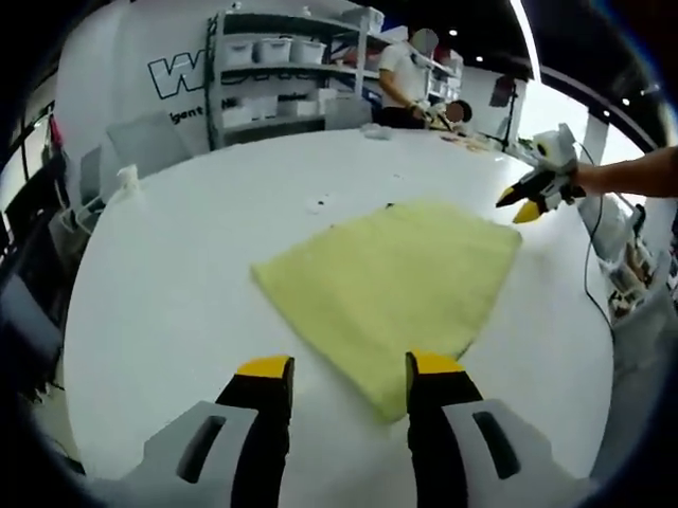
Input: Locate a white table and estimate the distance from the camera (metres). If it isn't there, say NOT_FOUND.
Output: x=191, y=265, 0.234 m
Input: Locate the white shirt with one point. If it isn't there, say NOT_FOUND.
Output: x=406, y=74
